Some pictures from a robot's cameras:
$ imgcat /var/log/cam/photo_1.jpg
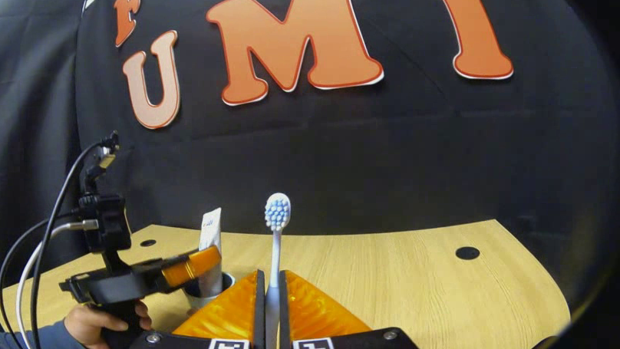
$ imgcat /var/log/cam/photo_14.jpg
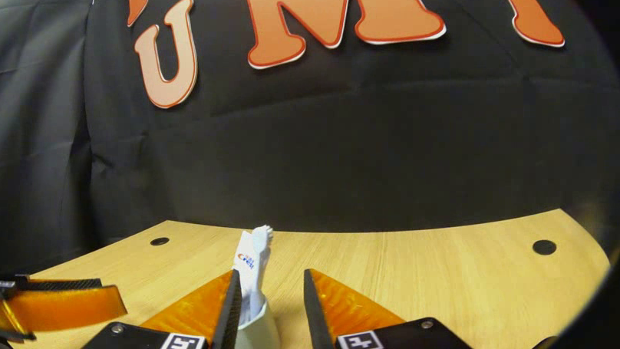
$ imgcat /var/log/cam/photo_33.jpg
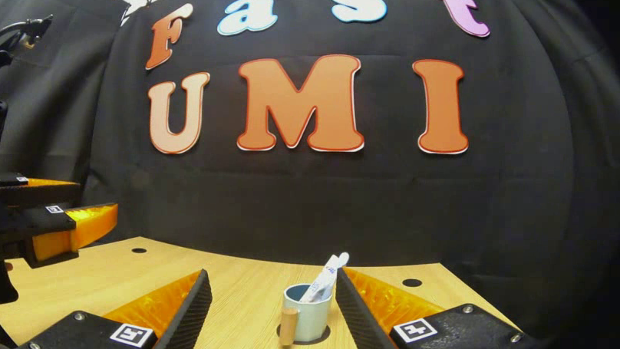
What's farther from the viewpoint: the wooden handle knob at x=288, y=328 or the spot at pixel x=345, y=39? The spot at pixel x=345, y=39
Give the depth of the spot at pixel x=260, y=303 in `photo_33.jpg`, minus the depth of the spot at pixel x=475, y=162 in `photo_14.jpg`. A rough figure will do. 7 cm
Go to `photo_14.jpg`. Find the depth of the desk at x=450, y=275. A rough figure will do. 27 cm
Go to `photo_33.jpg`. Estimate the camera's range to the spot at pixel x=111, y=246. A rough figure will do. 56 cm
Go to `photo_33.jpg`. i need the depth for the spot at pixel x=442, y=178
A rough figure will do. 61 cm
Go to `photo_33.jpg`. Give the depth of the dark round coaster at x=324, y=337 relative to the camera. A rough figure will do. 31 cm
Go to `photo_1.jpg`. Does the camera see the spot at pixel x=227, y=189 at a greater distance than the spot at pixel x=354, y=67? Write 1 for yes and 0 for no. 1
